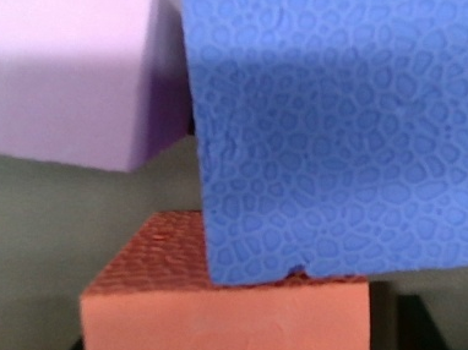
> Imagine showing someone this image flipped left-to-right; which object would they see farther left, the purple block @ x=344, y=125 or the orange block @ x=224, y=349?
the purple block
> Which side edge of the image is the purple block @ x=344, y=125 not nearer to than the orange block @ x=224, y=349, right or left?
left
